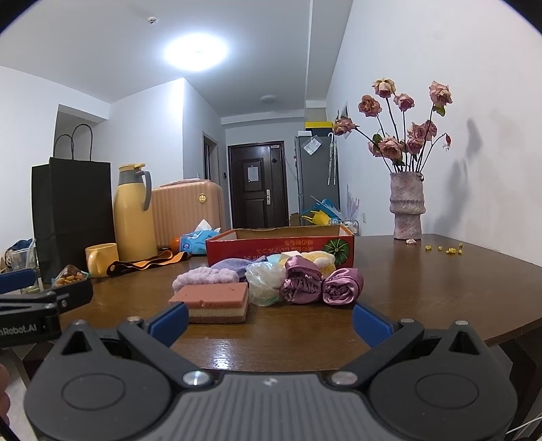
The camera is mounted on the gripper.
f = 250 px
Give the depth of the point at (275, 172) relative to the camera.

4998mm.

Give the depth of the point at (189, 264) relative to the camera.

642mm.

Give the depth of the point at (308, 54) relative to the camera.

2249mm.

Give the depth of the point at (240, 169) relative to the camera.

5050mm.

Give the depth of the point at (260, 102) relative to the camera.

4010mm.

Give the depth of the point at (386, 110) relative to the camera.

1302mm.

